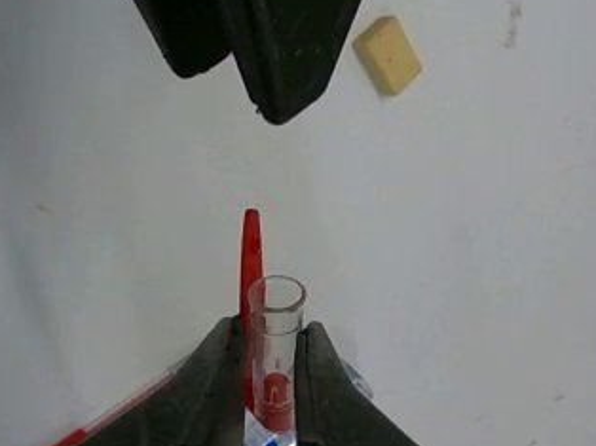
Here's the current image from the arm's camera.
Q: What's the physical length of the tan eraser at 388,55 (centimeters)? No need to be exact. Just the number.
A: 4
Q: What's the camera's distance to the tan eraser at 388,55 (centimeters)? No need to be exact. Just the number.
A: 36
